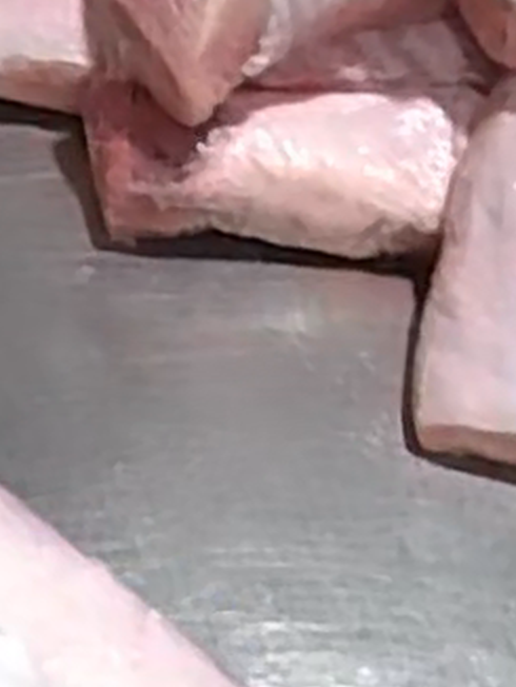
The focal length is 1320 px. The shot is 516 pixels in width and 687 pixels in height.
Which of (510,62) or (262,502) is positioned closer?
(262,502)

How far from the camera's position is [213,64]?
0.748 m

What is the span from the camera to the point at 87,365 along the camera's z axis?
73.5 centimetres

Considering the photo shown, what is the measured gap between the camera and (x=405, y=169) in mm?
794

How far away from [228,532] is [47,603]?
127 mm

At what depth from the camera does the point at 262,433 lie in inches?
28.31

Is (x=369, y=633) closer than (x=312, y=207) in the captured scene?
Yes

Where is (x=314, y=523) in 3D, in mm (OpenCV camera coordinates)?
(29, 91, 676)

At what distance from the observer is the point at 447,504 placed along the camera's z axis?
0.694 m

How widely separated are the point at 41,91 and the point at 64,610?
421mm

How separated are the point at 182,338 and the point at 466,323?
16.5 centimetres

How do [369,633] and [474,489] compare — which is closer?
[369,633]

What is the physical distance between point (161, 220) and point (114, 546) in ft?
0.747

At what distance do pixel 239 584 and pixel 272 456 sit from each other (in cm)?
8.6

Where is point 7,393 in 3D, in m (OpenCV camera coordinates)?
(-0.134, 0.026, 0.696)

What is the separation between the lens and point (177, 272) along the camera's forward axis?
2.658ft

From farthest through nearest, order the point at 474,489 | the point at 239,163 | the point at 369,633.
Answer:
the point at 239,163
the point at 474,489
the point at 369,633

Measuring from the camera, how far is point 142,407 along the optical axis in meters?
0.724

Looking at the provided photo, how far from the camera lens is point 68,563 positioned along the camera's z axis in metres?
0.592

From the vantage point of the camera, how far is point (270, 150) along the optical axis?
30.76 inches

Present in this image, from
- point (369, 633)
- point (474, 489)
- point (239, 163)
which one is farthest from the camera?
point (239, 163)

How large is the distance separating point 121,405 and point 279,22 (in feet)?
0.764

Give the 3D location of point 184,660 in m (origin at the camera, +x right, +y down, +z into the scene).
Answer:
(-0.031, 0.133, 0.557)
